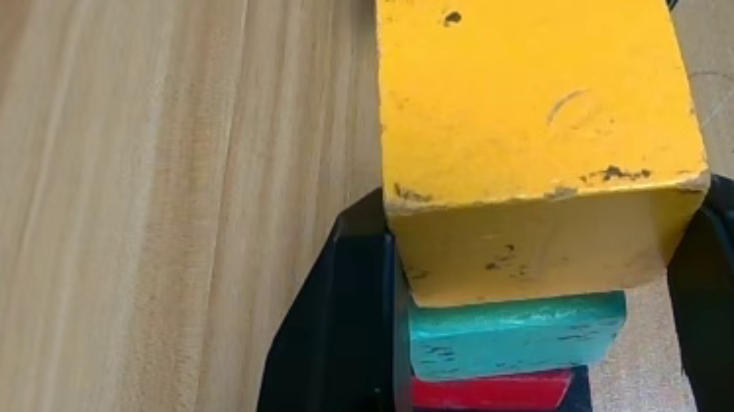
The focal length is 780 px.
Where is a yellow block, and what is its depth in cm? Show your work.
Pixel: (544, 173)
Edge pixels: (380, 142), (693, 110)
Span in pixels = √((693 - 380)² + (142 - 110)²) = 315 px
Physical span ≈ 4.1 cm
Distance from the camera = focal length × physical span / span in pixels = 780 × 4.1 / 315 = 10.2 cm
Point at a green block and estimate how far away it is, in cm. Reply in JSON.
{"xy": [483, 340], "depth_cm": 13.7}
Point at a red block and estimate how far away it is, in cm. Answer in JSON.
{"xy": [511, 393], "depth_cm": 18.5}
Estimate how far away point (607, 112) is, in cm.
10.2
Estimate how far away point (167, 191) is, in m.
0.237
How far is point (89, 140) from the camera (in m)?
0.246
